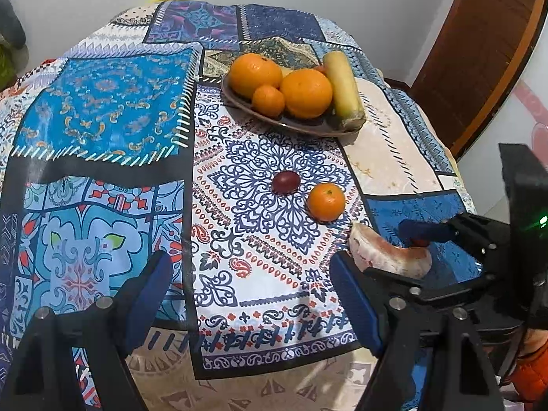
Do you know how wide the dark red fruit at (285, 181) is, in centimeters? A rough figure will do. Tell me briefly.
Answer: To grasp the dark red fruit at (285, 181), the gripper must open about 3 centimeters.
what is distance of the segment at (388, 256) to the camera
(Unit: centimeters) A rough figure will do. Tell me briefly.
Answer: Relative to the camera, the segment at (388, 256) sits at a depth of 17 centimeters.
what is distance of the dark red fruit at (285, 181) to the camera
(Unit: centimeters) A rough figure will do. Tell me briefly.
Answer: The dark red fruit at (285, 181) sits 21 centimeters from the camera.
